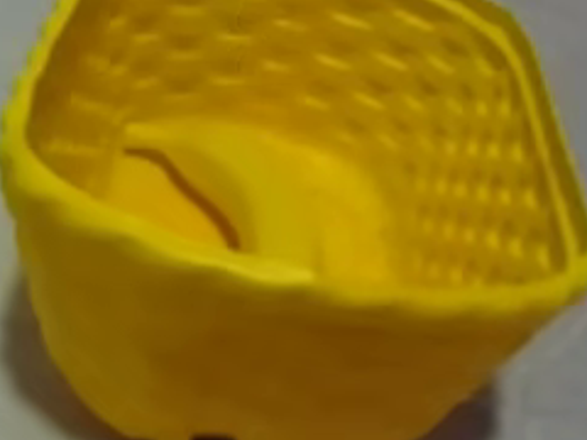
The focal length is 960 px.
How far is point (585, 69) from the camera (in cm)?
57.8
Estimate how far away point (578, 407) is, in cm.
36.9
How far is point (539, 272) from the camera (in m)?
0.296
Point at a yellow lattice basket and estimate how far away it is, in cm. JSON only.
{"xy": [294, 328], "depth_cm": 24.2}
